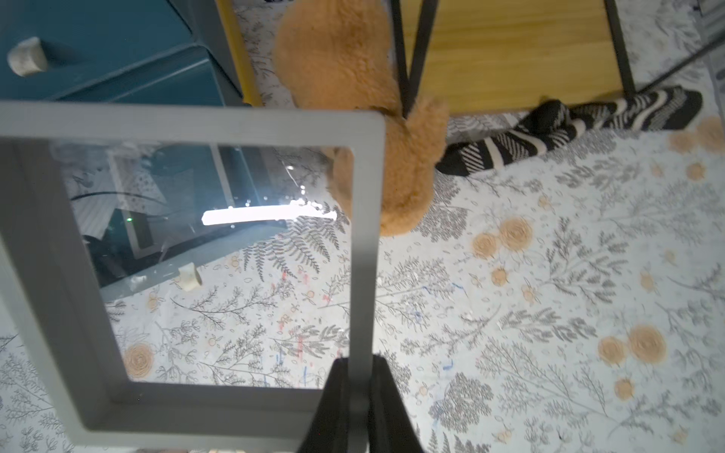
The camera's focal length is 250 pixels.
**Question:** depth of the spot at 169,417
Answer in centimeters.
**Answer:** 10.1 cm

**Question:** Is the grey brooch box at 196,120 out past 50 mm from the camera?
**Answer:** yes

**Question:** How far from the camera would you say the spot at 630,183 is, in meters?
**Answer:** 0.319 m

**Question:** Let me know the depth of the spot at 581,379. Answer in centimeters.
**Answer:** 29.3 cm

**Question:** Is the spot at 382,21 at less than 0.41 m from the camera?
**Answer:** yes

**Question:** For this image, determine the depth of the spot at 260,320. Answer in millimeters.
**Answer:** 317 mm

